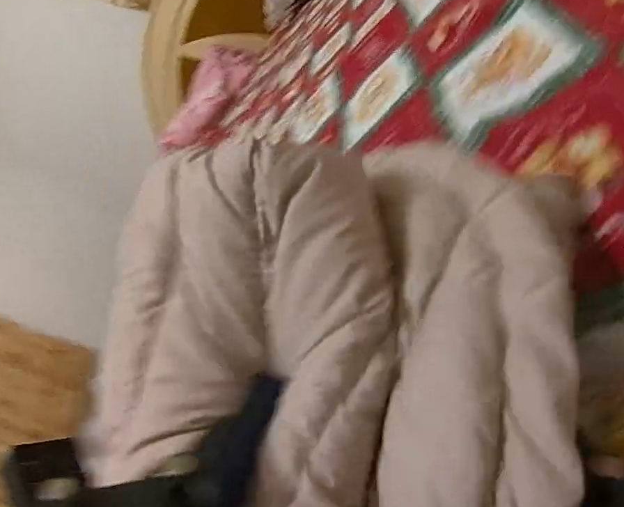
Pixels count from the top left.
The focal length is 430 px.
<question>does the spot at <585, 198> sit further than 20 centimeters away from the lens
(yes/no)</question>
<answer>No</answer>
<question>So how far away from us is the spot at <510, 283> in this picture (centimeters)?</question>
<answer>9.0</answer>
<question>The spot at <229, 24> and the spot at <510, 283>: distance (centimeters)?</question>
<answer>182.5</answer>
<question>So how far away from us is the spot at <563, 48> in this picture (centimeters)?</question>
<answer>13.7</answer>
